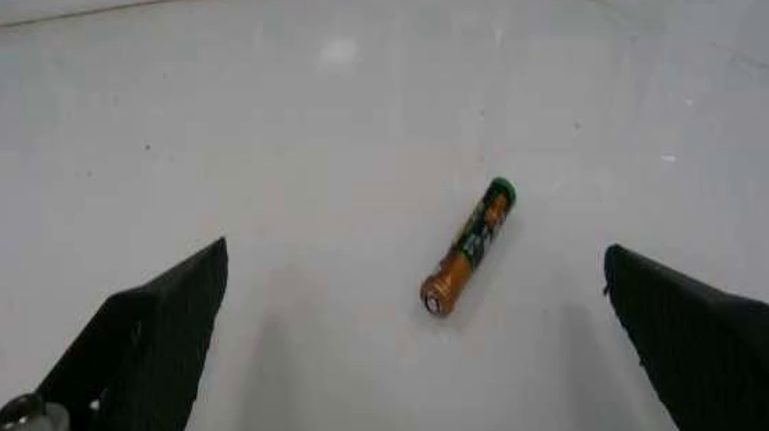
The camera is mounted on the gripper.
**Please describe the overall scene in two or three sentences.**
A single cylindrical item with copper, black and green colouring lies on a glossy, pale surface. Dark gripper fingers are visible at the lower left and right edges of the view. The surface shows soft reflections and a few small specks.

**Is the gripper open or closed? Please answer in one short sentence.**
The gripper is open.

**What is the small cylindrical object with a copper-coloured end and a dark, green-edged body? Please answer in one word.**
Battery

**Depth of the battery at pixel column 468, row 246 from the viewer in millimeters? Don't use digits.**
One hundred twenty-eight millimetres.

